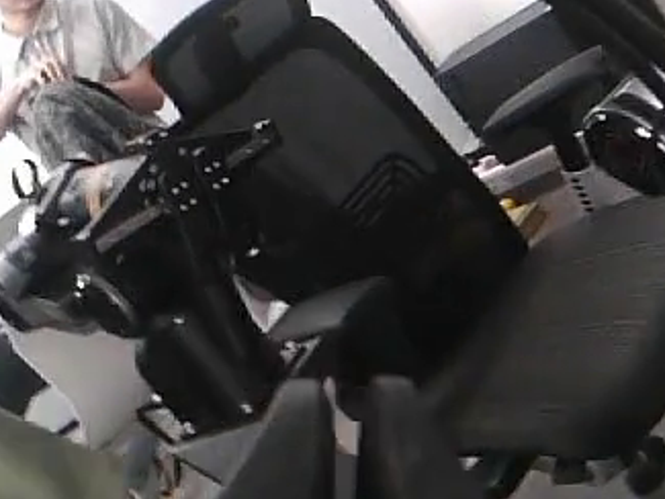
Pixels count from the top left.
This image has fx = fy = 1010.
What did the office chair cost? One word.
Unknown
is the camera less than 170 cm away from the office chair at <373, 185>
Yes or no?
Yes.
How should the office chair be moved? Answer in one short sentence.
Push it slowly by its backrest, keeping clear of people and nearby equipment.
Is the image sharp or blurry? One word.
Blurry
